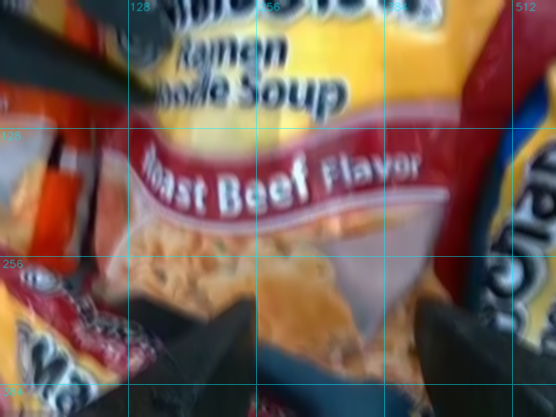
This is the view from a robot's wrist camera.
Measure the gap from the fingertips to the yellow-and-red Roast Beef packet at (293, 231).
2.5 cm
